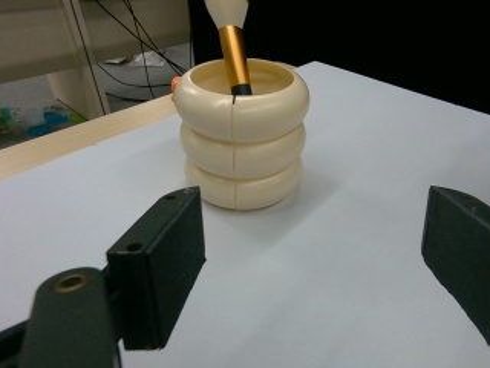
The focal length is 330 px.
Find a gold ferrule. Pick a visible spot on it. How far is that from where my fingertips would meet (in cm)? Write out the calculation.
Where the fingertips would meet: pixel (316, 206), depth ≈ 11.4 cm
Gold ferrule: pixel (230, 34), depth ≈ 26.3 cm
Forward = object depth − fingertip depth = 26.3 − 11.4 = 14.9 cm
Right of the fingertips ≈ -5.5 cm
Down from the fingertips ≈ -12.6 cm
Straight-line distance = √(forward² + right² + down²) = √(14.9² + (-5.5)² + (-12.6)²) = 20.3 cm
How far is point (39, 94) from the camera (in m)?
2.009
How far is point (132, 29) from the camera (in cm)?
161.2
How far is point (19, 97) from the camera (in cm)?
194.4
